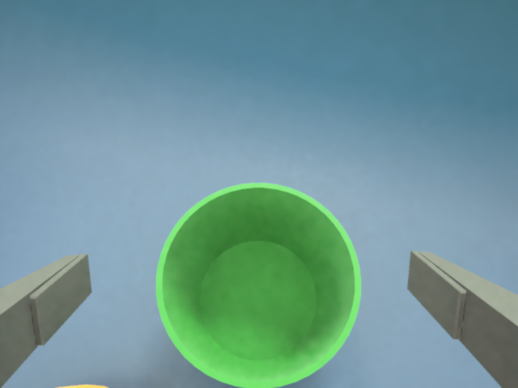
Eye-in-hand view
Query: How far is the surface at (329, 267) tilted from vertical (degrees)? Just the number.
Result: 9
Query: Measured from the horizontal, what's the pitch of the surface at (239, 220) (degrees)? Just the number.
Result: 81
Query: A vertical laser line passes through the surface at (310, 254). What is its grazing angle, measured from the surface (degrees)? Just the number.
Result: 14
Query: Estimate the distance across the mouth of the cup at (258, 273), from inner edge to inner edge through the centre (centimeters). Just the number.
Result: 8.0
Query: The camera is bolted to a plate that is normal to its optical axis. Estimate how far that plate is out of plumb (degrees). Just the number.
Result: 64
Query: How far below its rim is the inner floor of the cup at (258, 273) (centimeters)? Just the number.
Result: 5.6
